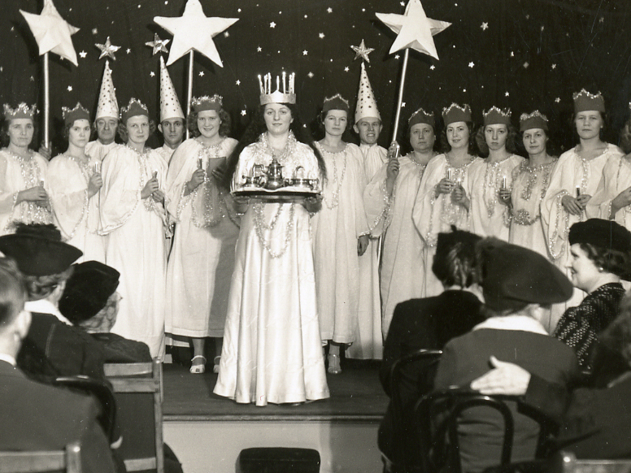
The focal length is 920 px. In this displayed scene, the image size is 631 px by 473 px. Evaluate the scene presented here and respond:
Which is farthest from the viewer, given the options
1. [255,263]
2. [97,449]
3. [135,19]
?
[135,19]

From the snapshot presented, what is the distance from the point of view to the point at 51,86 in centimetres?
749

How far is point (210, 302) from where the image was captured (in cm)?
672

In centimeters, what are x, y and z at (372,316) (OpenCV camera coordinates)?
(43, 61, 697)

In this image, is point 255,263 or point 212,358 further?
point 212,358

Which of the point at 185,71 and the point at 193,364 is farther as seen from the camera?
the point at 185,71

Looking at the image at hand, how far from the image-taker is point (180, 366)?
265 inches

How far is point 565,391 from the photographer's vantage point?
2.52 metres

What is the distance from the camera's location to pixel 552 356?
2.60 meters

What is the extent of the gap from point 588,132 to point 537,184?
0.52 metres

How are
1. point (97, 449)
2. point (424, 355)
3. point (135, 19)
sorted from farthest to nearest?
point (135, 19) > point (424, 355) > point (97, 449)

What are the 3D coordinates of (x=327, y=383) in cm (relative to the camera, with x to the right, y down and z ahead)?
(7, 91, 569)

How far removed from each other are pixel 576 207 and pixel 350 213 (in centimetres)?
163

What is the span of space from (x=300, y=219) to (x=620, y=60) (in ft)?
11.2

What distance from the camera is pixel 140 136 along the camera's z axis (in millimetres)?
6951

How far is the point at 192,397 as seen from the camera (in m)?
5.27

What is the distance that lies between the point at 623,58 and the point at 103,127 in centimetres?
412

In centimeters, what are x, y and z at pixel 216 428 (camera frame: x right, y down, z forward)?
(-51, 99, 474)

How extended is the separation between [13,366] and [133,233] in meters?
4.61

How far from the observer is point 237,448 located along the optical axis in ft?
15.6

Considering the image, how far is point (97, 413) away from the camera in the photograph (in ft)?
7.91

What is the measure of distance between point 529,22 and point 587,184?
1.72 meters

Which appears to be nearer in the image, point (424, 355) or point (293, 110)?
point (424, 355)
